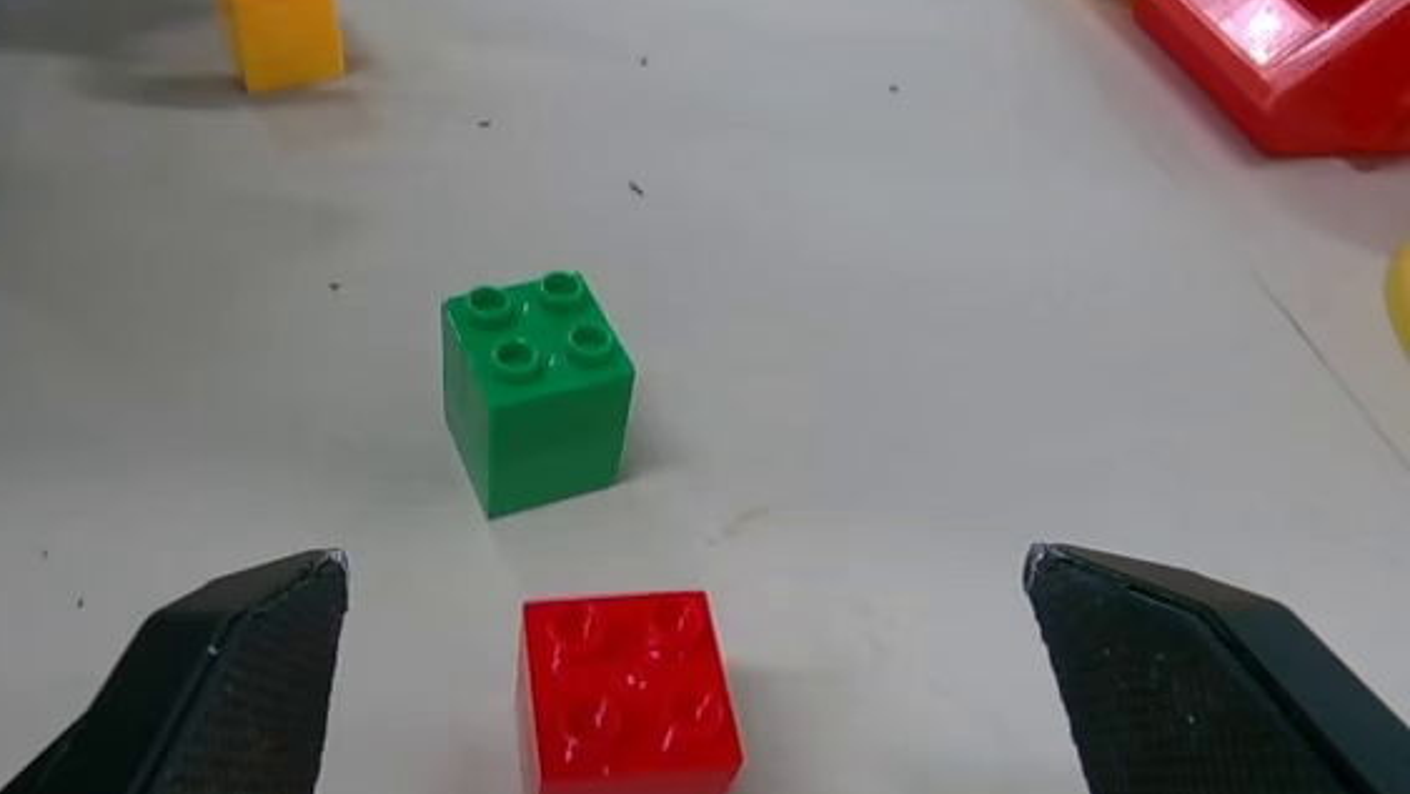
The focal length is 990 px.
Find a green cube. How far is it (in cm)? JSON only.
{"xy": [539, 371], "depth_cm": 19.0}
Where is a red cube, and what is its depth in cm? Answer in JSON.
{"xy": [627, 722], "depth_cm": 15.0}
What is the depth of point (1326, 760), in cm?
6.4
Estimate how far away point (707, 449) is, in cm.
23.1
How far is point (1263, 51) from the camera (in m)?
0.32
